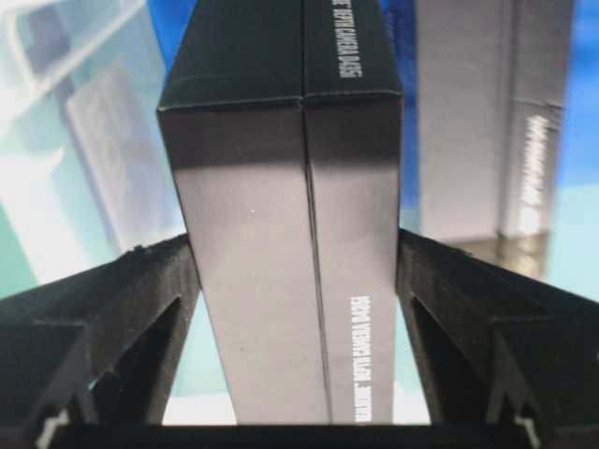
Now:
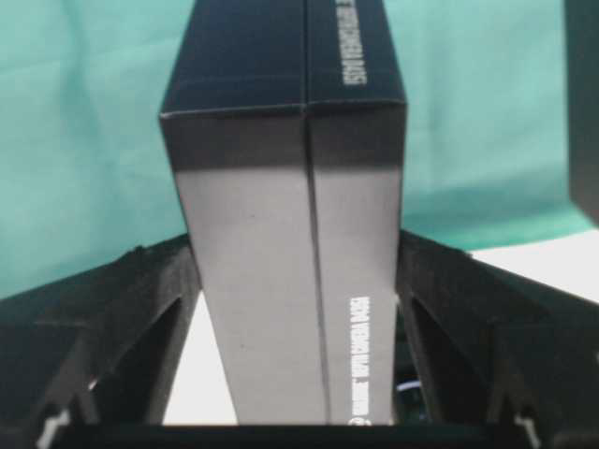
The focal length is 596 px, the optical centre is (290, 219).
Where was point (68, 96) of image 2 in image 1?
hidden
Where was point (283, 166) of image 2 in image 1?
moved
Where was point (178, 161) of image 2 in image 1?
moved
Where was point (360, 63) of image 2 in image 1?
moved
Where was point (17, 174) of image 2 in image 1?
out of view
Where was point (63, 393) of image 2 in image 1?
on the gripper
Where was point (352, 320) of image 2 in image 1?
moved
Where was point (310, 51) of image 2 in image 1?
moved
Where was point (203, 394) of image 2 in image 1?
out of view
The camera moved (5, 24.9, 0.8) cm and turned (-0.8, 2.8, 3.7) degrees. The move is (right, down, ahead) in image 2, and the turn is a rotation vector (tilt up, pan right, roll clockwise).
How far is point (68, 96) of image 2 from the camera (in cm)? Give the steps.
Match in image 1: hidden, so can't triangulate
Estimated depth: about 45.4 cm
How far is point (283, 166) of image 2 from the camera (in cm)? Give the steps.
Match in image 1: it moved, so can't triangulate
Estimated depth: about 12.4 cm
